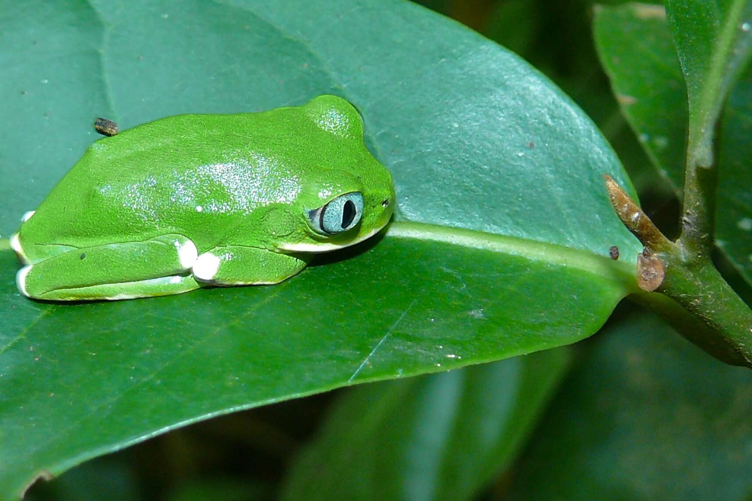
> Width of the green tree frog at (206, 203) please. (in metres) Leave out the unit.
0.023
> Give me the range from the camera to the green tree frog at (206, 203). (in metres) Leave out the unit.
0.166
> Give the true size of the green tree frog at (206, 203) along its longest axis. (in metres) Leave out the unit.
0.050
